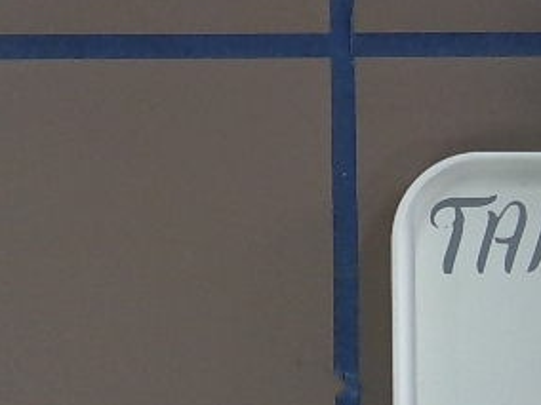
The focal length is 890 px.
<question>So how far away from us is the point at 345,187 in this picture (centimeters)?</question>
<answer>Close to 36 centimeters.</answer>
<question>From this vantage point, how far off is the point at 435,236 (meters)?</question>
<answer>It's 0.36 meters away.</answer>
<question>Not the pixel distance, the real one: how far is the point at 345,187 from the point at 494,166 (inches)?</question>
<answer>Around 2 inches.</answer>
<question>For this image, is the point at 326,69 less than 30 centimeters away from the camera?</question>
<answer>no</answer>
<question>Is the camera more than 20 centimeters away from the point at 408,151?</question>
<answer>yes</answer>
